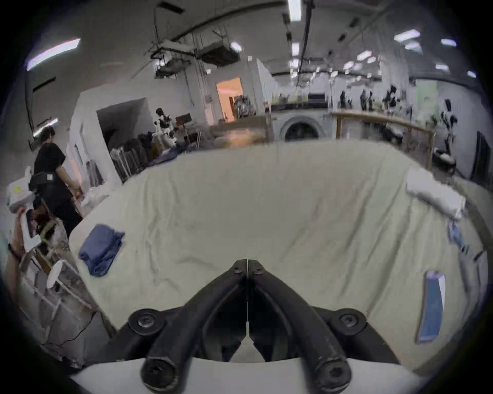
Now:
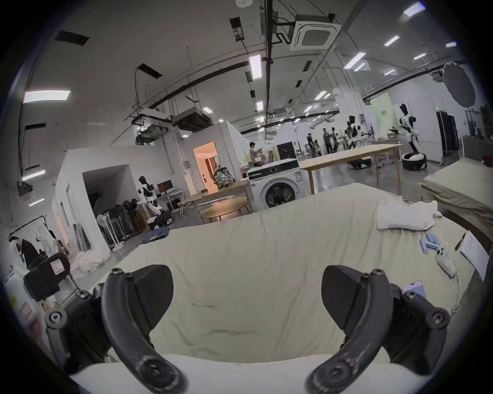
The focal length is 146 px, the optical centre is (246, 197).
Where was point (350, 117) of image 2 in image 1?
[392, 87]
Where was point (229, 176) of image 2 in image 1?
[250, 107]
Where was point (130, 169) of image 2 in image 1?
[147, 102]
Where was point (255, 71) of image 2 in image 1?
[294, 13]
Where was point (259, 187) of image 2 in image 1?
[281, 122]
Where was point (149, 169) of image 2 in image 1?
[167, 103]
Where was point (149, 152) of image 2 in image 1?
[168, 85]
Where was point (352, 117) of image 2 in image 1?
[393, 88]
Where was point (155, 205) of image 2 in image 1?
[171, 136]
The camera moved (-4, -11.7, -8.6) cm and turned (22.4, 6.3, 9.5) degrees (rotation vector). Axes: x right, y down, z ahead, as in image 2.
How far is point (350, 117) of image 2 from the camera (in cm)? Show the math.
Match in image 1: (392, 87)
Lens distortion: too large to triangulate
Estimated depth ≈ 309.9 cm
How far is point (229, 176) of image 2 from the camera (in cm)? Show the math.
Match in image 1: (250, 107)
Lens distortion: too large to triangulate
Estimated depth ≈ 190.6 cm
